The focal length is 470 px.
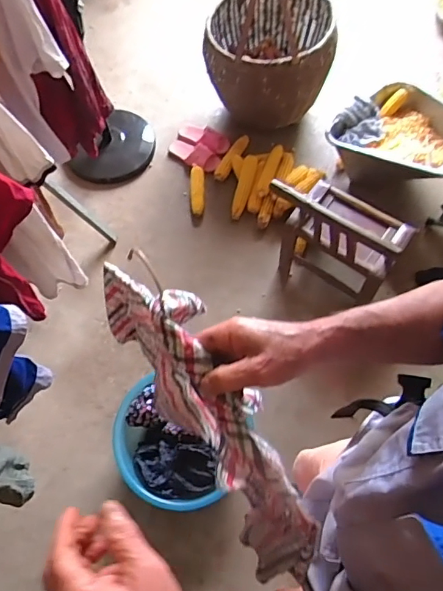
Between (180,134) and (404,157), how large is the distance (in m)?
0.889

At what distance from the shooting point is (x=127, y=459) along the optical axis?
1305 mm

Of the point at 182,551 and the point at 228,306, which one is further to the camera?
the point at 228,306

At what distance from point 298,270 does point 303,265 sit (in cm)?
4.8

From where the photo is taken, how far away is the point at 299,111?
69.77 inches

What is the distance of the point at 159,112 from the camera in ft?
7.165

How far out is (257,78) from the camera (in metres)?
1.621

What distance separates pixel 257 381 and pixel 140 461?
1.015 metres

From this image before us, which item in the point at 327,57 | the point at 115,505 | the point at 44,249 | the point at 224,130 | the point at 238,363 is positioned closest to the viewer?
the point at 115,505

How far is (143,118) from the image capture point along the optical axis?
214.2 cm

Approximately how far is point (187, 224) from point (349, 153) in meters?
0.639

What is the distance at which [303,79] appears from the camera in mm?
1630

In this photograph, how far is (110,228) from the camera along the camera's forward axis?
5.785 feet

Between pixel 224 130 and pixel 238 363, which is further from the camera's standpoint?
pixel 224 130

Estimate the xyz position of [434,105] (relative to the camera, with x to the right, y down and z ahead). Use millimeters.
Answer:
(788, -702, 1721)

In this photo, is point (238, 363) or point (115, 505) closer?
point (115, 505)

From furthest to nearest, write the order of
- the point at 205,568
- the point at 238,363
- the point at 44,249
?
the point at 205,568
the point at 44,249
the point at 238,363

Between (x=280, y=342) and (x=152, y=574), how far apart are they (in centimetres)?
20.9

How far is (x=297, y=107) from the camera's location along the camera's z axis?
67.96 inches

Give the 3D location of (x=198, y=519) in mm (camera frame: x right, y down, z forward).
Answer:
(-71, 679, 1412)

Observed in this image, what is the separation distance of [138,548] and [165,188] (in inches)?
63.99

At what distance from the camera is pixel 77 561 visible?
34.1 cm

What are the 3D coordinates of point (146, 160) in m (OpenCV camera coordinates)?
(-0.307, -0.555, 1.913)
